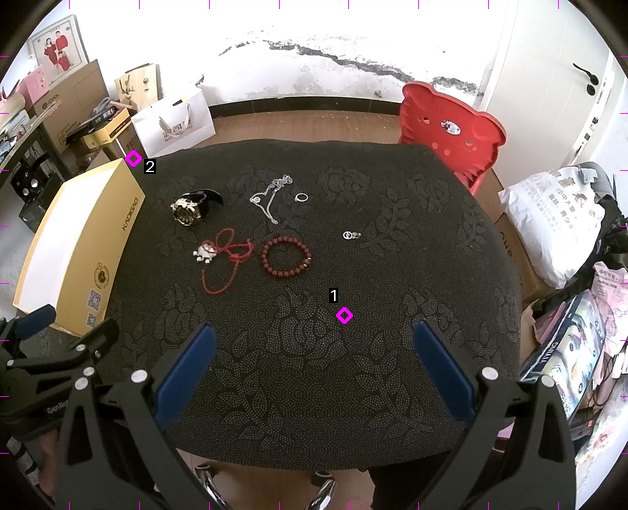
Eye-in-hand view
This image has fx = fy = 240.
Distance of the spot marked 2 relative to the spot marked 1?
166.1 centimeters
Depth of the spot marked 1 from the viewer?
28.9 centimeters
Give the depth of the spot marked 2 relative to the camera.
114.4 centimeters
